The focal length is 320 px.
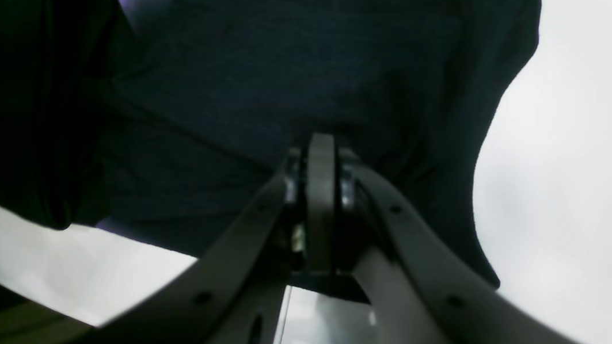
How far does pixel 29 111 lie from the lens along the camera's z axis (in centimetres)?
22.6

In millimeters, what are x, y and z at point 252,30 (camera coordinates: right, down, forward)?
(-32, -86, 198)

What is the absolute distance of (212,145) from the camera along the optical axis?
0.20m

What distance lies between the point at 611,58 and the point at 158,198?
0.28 m

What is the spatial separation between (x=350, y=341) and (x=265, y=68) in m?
0.18

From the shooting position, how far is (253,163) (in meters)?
0.20

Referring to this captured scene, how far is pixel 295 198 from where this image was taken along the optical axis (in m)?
0.10

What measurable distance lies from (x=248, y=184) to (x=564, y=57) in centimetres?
19.0

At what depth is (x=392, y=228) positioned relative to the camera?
75 mm

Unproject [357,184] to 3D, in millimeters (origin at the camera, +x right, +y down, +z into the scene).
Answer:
(16, 4, 96)

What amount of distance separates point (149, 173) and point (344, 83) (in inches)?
5.65

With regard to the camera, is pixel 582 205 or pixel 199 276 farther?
pixel 582 205

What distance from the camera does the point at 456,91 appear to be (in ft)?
0.54

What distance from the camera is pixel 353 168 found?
3.96 inches

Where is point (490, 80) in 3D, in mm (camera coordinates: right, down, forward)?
(98, -49, 163)

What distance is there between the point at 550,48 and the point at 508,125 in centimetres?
4.4

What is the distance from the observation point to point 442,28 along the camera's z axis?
168mm

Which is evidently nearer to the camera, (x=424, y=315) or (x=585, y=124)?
(x=424, y=315)

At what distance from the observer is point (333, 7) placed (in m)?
0.19

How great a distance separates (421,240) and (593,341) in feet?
0.58

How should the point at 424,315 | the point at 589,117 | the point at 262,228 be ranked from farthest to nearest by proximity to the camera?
the point at 589,117, the point at 262,228, the point at 424,315

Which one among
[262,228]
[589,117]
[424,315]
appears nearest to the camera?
[424,315]

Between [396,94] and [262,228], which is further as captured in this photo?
[396,94]
